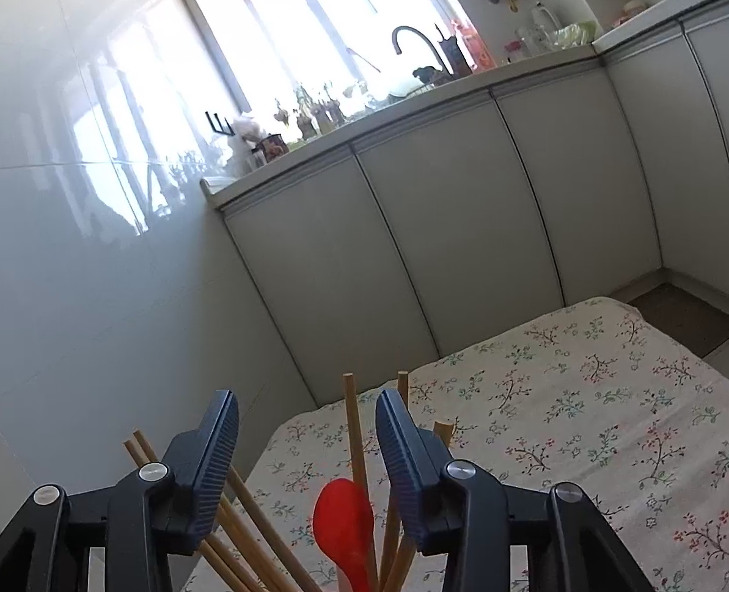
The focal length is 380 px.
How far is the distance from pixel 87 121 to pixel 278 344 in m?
0.777

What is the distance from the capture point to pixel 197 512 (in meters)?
0.065

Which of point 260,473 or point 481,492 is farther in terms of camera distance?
point 260,473

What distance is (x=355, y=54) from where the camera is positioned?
1409 mm

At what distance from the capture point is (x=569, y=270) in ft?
3.157

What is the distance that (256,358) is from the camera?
89.8 cm

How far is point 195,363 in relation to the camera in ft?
2.165

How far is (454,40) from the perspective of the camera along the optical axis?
1265 millimetres

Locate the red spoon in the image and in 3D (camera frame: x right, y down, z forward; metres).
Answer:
(344, 520), at (-0.005, 0.093, 0.135)

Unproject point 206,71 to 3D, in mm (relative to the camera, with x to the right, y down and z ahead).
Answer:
(-626, -955, 1268)

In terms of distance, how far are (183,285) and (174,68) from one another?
0.867m

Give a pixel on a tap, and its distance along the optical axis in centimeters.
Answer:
(431, 45), 115.5 centimeters

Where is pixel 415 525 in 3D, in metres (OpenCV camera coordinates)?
(0.013, 0.049, 0.069)

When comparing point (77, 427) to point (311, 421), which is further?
point (311, 421)

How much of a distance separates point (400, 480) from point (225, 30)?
200.4 centimetres

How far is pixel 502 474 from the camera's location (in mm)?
333

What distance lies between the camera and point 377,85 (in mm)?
1388

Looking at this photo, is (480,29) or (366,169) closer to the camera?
(366,169)

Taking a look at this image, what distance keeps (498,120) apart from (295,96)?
0.958 metres
